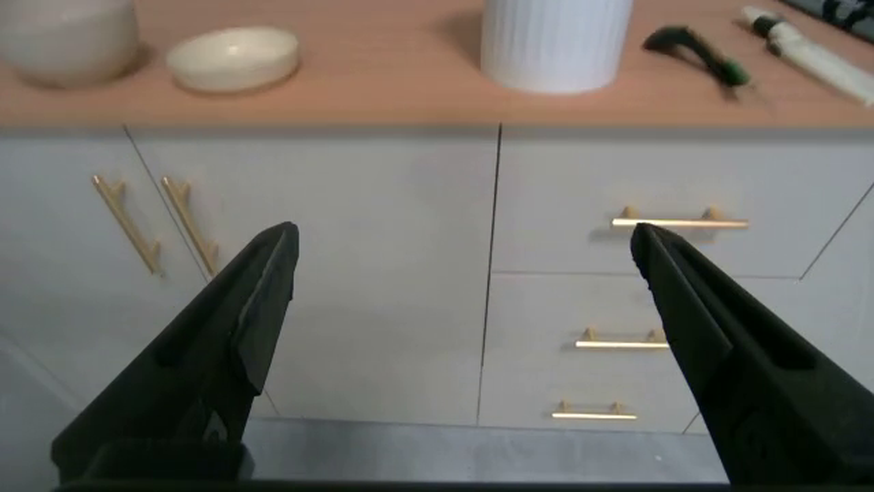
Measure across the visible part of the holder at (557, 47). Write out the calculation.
Real size ≈ 13.3 cm
Edges: (481, 47), (622, 47)
Size in the image = 622 - 481 = 141 px
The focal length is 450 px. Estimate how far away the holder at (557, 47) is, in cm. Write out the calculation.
Distance from the camera = focal length · real size / size in the image = 450 · 13.3 / 141 = 42.4 cm
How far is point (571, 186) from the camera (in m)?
0.485
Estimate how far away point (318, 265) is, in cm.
60.5
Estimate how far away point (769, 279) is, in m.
0.577
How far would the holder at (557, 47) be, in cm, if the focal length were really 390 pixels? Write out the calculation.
Distance from the camera = focal length · real size / size in the image = 390 · 13.3 / 141 = 36.8 cm
